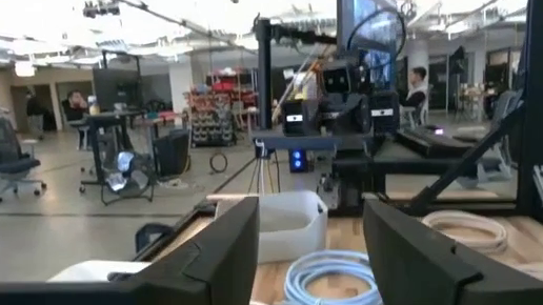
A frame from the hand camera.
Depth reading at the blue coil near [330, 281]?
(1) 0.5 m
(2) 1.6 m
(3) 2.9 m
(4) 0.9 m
1
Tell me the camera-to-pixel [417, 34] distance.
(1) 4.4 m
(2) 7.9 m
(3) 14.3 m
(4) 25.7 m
1
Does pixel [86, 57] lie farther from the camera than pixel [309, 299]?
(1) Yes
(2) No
1
